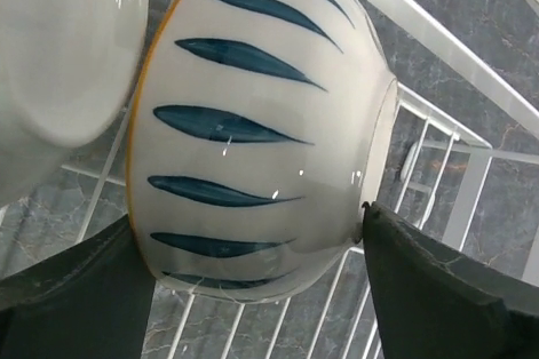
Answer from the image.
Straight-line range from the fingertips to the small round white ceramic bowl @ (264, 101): 0.055 m.
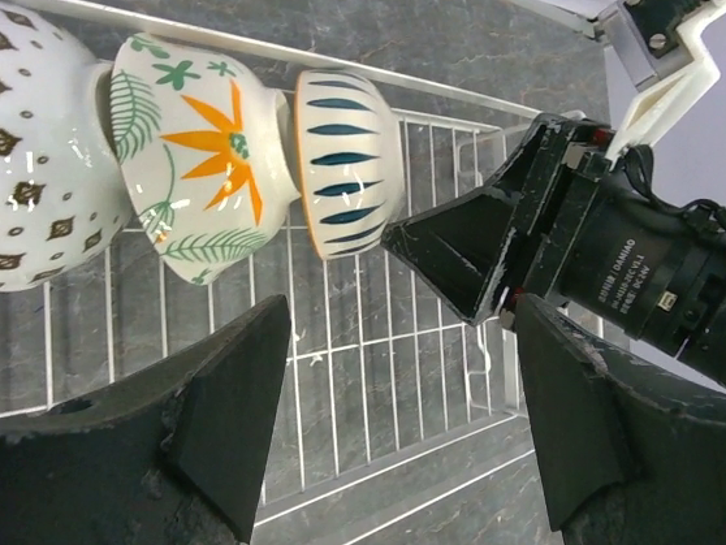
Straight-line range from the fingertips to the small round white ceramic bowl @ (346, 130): 0.131 m.
